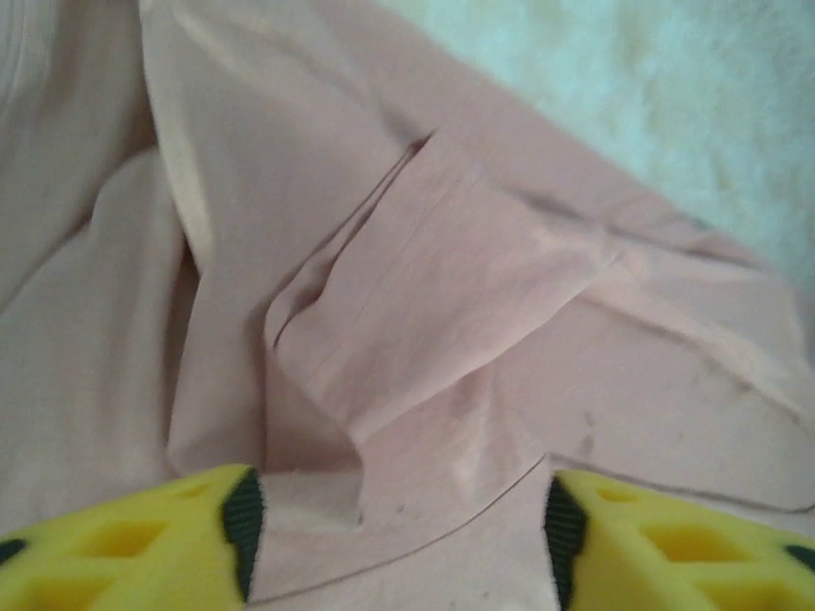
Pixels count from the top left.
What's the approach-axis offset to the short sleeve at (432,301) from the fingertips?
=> 4.5 in.
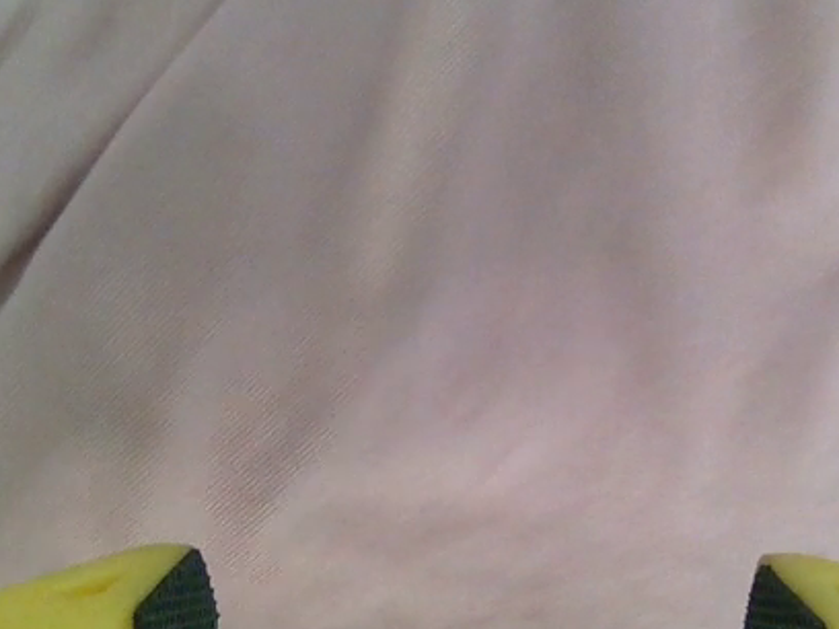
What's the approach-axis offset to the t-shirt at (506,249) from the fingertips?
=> 2.4 in.
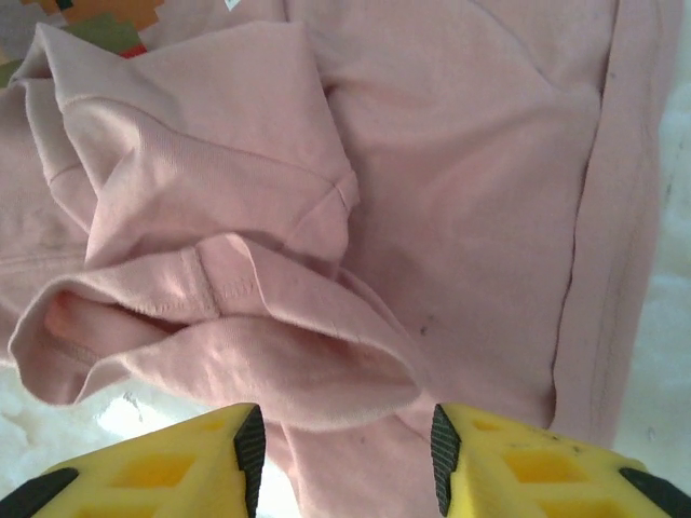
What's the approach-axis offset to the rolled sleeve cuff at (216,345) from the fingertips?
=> 2.2 in.
